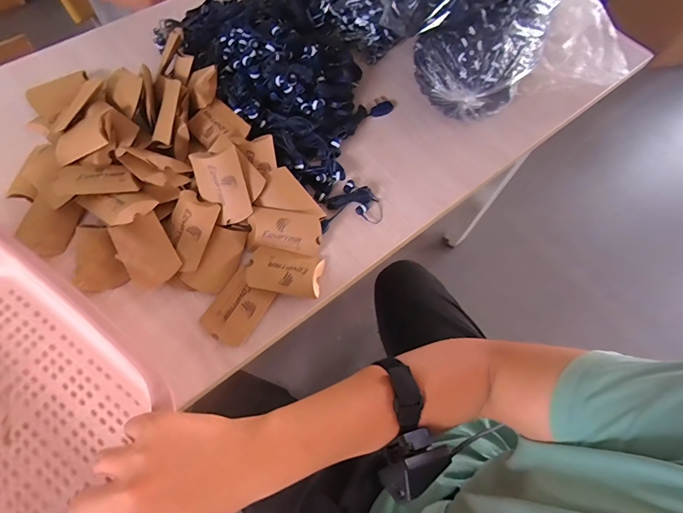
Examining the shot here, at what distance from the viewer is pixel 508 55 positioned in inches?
18.74

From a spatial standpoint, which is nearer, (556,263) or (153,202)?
(153,202)

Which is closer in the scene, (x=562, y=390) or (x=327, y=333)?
(x=562, y=390)

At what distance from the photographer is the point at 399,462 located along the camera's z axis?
0.32 m

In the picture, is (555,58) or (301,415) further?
(555,58)

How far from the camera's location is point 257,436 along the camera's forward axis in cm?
30.5

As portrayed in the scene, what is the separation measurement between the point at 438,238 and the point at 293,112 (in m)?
0.85

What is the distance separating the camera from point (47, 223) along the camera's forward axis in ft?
1.50

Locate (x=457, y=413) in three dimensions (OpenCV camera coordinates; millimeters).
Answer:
(114, 154, 377)

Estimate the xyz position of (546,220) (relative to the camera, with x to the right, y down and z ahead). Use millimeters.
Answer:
(684, -119, 1276)

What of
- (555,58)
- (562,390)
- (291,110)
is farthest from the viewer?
(555,58)

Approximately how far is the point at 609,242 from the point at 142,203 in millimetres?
1481

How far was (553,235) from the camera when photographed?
1.29 meters

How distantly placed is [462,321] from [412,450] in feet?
1.16

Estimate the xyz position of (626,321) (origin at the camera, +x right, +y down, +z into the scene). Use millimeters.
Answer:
(998, 226, 1340)

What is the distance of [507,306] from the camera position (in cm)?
142.0

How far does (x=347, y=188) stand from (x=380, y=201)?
0.158ft

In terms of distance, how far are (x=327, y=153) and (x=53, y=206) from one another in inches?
13.46

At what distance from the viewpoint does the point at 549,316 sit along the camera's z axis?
1406 mm

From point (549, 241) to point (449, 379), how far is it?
110.6 centimetres

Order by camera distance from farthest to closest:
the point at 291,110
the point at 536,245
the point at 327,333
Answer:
the point at 536,245 → the point at 327,333 → the point at 291,110

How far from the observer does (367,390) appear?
1.113 ft

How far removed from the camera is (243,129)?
1.555 feet
